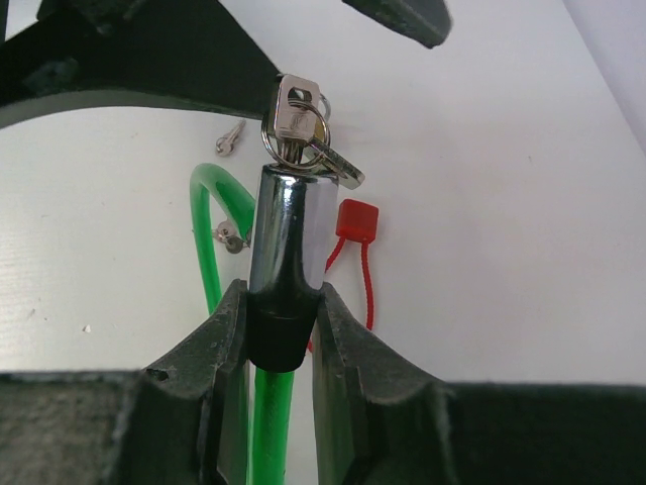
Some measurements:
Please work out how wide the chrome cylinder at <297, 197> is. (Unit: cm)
2.0 cm
